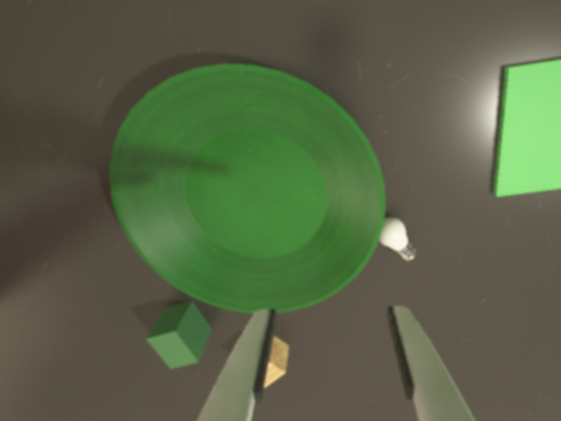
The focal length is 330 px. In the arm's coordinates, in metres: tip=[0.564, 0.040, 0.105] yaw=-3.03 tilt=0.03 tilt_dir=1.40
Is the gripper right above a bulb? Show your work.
Bulb: at (397, 238)
Spot straight below the gripper: (330, 193)
Gap right in the image ≈ 0.045 m
Gap up in the image ≈ -0.028 m
Image right, in the arm's axes = (cos(yaw), sin(yaw)) = (cos(-3.03), sin(-3.03)) = (-0.994, -0.111)
Image up, in the arm's axes = (-sin(yaw), cos(yaw)) = (0.111, -0.994)
Move = gap right × image right + gap up × image up = 0.045 × (-0.994, -0.111) + (-0.028) × (0.111, -0.994) = (-0.048, 0.023) m
New position = tip + move = (0.564, 0.040) + (-0.048, 0.023) = (0.516, 0.063) m
Length of the move = √((-0.048)² + 0.023²) = 0.053 m
Lined up (within 0.02 m)? 0.053 ≥ 0.02, so no
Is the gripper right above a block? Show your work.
Block: at (180, 334)
Spot straight below the gripper: (330, 193)
Gap right in the image ≈ -0.116 m
Gap up in the image ≈ -0.103 m
Image right, in the arm's axes = (cos(yaw), sin(yaw)) = (cos(-3.03), sin(-3.03)) = (-0.994, -0.111)
Image up, in the arm's axes = (-sin(yaw), cos(yaw)) = (0.111, -0.994)
Move = gap right × image right + gap up × image up = -0.116 × (-0.994, -0.111) + (-0.103) × (0.111, -0.994) = (0.104, 0.115) m
New position = tip + move = (0.564, 0.040) + (0.104, 0.115) = (0.668, 0.155) m
Length of the move = √(0.104² + 0.115²) = 0.155 m
Lined up (within 0.02 m)? 0.155 ≥ 0.02, so no
